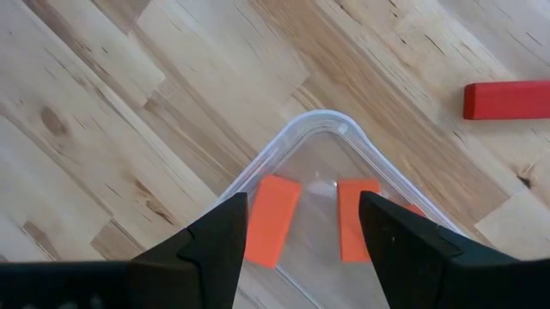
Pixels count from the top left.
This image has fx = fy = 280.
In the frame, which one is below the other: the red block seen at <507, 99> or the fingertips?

the fingertips

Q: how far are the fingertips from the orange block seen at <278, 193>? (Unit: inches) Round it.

about 4 inches

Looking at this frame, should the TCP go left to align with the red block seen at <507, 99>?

no

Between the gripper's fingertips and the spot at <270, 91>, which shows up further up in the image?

the spot at <270, 91>

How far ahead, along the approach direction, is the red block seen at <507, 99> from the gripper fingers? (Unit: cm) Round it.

about 9 centimetres

